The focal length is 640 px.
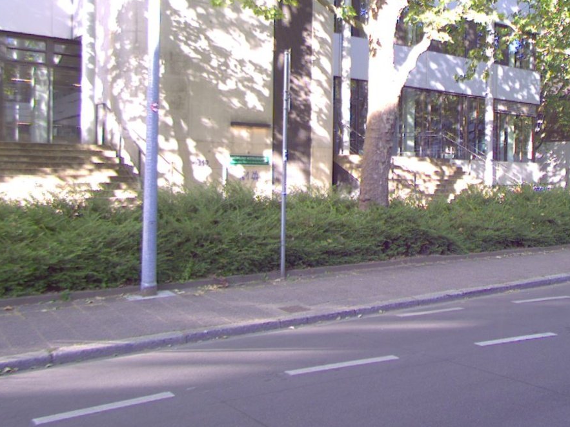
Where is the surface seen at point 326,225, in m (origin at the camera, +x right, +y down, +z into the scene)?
(0.70, 0.19, 10.52)

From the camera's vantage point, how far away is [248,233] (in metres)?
9.71

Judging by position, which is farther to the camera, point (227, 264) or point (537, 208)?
point (537, 208)

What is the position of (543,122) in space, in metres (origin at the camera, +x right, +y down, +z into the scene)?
(17.70, -6.00, 41.92)

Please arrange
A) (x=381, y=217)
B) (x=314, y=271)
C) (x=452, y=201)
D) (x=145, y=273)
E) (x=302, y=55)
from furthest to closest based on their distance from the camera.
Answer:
(x=302, y=55), (x=452, y=201), (x=381, y=217), (x=314, y=271), (x=145, y=273)

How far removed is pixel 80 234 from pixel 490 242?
24.5 ft

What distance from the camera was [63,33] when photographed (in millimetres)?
20246

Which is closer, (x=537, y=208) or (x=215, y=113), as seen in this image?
(x=537, y=208)

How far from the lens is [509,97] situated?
104 ft

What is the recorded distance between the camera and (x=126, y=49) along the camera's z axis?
1704 centimetres

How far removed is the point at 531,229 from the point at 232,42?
952cm

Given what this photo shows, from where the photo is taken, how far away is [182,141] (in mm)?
17274

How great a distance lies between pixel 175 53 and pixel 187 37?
21.9 inches

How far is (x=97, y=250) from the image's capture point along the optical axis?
8491mm

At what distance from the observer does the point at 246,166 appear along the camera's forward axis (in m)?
18.3

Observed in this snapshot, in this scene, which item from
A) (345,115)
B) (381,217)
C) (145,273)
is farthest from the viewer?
(345,115)

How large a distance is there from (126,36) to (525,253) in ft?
37.0

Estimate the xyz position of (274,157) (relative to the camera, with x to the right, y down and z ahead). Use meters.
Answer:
(-0.29, -1.58, 18.81)

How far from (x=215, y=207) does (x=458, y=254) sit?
4815 mm

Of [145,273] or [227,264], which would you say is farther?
[227,264]

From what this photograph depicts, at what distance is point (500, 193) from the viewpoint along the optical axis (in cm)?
1474

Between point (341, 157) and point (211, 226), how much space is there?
38.2 ft

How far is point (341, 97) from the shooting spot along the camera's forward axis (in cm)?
2125
